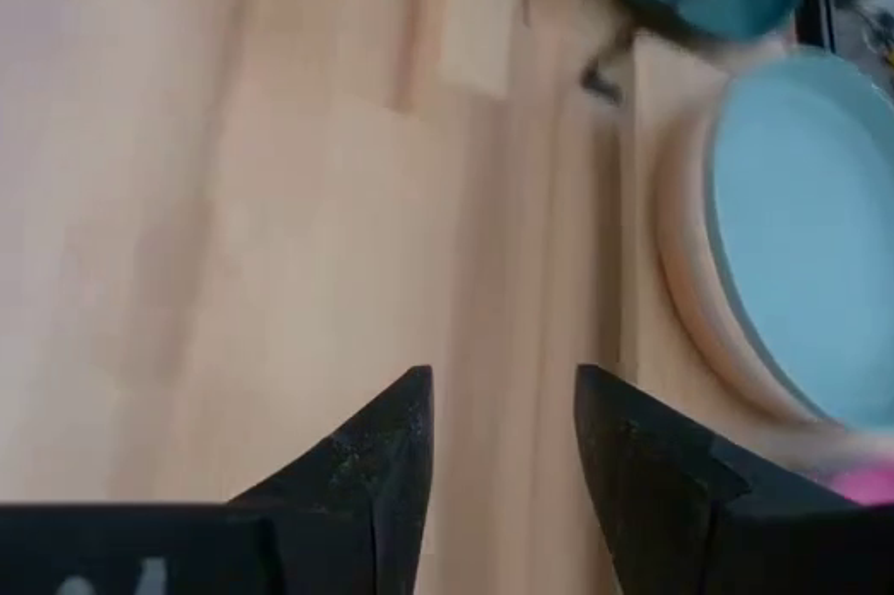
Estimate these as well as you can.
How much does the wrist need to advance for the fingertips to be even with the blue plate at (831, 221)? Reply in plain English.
Depth-wise, along the approach, the blue plate at (831, 221) lies in front of the fingers by 0.190 m.
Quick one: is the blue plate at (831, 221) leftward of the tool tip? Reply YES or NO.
NO
